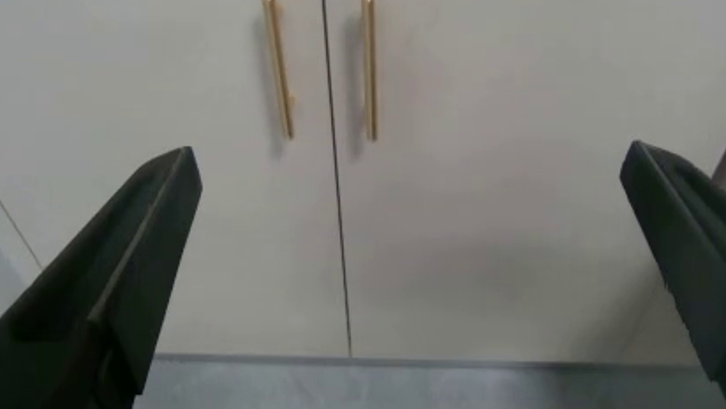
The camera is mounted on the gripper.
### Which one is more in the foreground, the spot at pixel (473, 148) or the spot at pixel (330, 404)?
spot at pixel (473, 148)

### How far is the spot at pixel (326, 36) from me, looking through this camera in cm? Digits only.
49.5

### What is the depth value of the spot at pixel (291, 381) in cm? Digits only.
97.4

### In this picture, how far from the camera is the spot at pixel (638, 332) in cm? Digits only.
81.6

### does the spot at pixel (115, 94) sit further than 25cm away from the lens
yes

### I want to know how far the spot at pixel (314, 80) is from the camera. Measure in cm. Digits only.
52.9

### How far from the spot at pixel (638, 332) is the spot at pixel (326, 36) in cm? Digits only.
62.9

